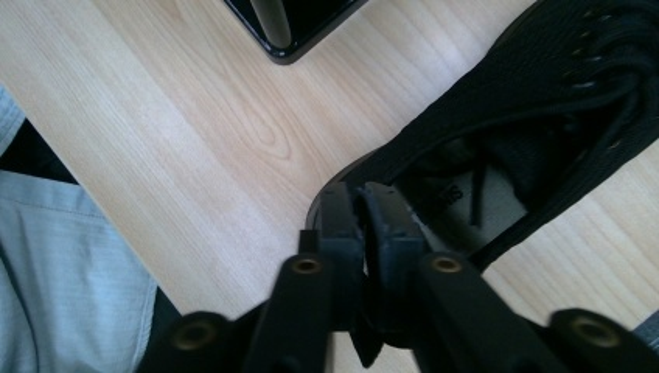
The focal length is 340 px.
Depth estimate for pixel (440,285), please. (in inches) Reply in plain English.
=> From the viewpoint of this photo, pixel (440,285) is 2.5 inches away.
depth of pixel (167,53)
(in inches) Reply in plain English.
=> Pixel (167,53) lies at roughly 8.7 inches from the camera.
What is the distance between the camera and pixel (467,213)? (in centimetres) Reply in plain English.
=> Pixel (467,213) is at a depth of 18.5 centimetres.
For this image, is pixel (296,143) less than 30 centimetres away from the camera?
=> Yes
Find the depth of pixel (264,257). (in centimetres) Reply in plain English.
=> Measured from the camera, pixel (264,257) is 21.6 centimetres away.
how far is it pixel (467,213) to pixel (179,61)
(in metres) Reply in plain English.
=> Straight-line distance, pixel (467,213) to pixel (179,61): 0.203 metres.
